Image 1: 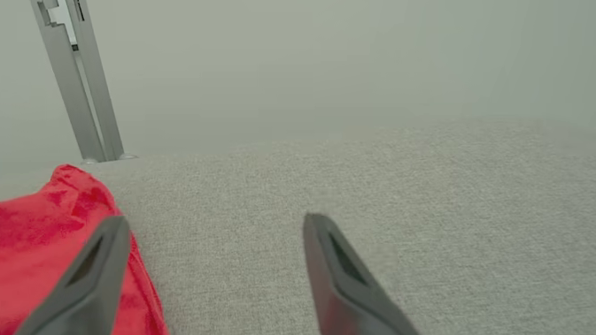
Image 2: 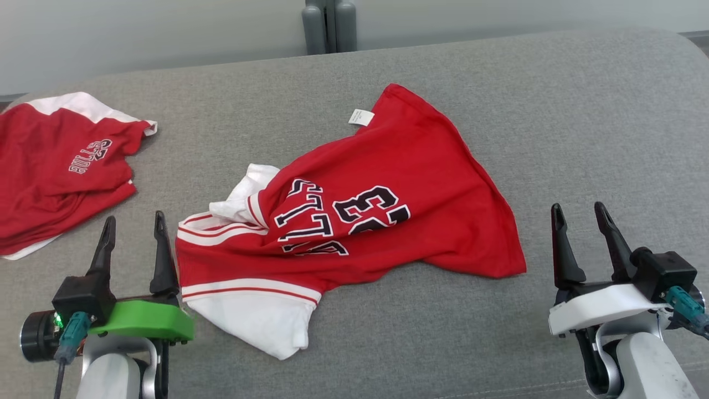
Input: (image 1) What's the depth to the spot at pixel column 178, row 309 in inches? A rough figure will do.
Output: 9
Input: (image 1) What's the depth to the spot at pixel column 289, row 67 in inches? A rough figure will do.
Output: 28
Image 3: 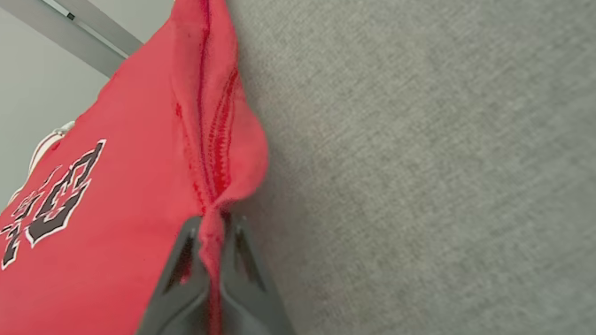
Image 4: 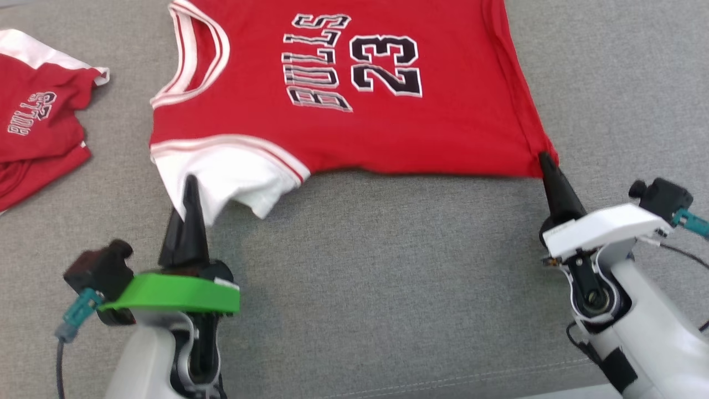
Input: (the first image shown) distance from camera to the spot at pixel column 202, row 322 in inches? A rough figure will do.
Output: 9
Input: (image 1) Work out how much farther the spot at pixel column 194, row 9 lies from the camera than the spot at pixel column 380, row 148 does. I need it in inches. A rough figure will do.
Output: 9
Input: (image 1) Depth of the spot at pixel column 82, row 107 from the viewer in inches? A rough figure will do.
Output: 26
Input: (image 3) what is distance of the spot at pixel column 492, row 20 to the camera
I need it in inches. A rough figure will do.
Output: 6
